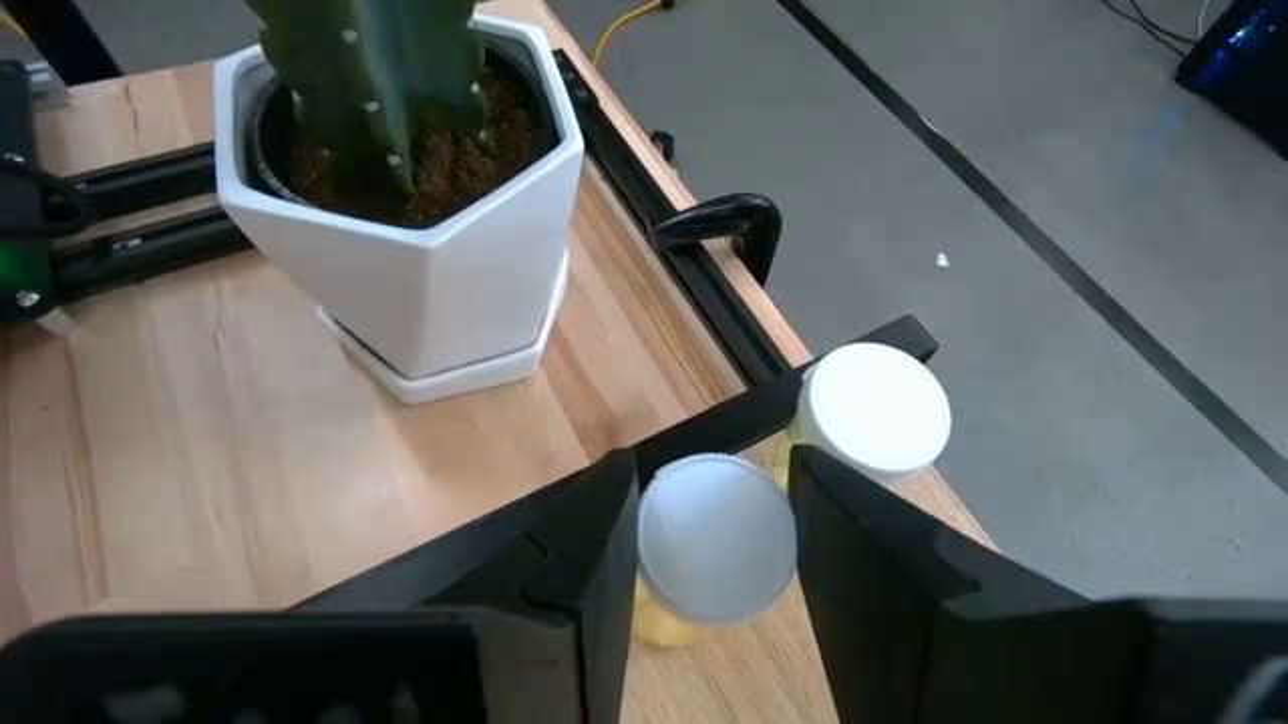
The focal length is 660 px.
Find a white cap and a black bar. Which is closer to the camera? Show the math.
White cap: at (717, 523), depth ≈ 10.0 cm
Black bar: at (61, 33), depth ≈ 102.3 cm
Compare the depths: 10.0 < 102.3
Closer to the camera: white cap
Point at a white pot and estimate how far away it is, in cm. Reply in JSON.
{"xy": [439, 294], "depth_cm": 24.7}
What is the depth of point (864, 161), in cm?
168.8
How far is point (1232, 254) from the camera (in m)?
1.645
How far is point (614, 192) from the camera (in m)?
0.421
